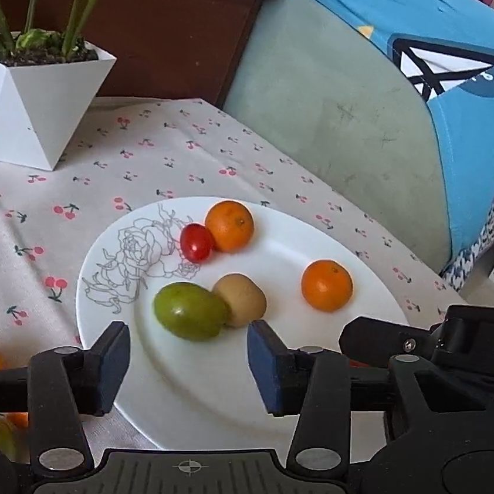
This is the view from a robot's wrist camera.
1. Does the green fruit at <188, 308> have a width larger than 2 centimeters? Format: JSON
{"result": true}
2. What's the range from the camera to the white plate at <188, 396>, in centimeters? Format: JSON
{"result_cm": 19.1}
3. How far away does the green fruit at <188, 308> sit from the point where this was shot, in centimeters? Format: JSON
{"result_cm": 21.0}
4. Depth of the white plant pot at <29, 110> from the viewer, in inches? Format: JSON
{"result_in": 10.4}
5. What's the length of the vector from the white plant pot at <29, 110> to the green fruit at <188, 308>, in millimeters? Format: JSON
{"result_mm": 163}
